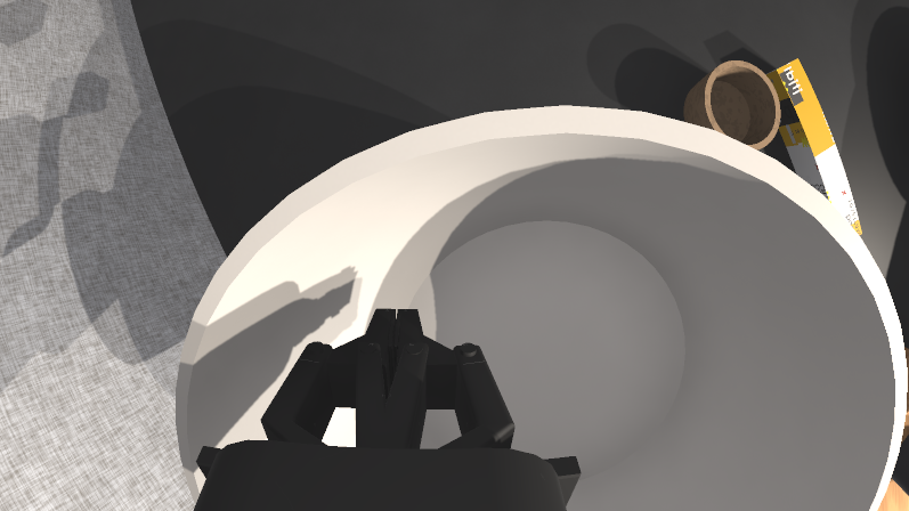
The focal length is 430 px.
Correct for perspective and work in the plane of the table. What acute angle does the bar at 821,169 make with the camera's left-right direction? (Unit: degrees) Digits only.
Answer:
62
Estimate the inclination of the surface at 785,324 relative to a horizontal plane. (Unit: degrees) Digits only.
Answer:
82
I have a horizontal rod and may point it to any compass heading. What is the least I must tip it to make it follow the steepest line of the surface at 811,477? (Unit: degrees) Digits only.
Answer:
86
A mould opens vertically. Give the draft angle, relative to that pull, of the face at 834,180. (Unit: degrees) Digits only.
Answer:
90
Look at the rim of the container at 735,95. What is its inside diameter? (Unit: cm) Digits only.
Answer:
3.5
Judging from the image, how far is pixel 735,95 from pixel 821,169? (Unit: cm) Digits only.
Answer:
5.8
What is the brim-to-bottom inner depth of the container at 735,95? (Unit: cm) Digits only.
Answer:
2.5
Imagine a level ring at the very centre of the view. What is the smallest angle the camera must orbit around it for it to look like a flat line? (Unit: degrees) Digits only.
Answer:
76
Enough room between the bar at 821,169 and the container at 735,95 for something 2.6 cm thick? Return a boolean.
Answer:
false
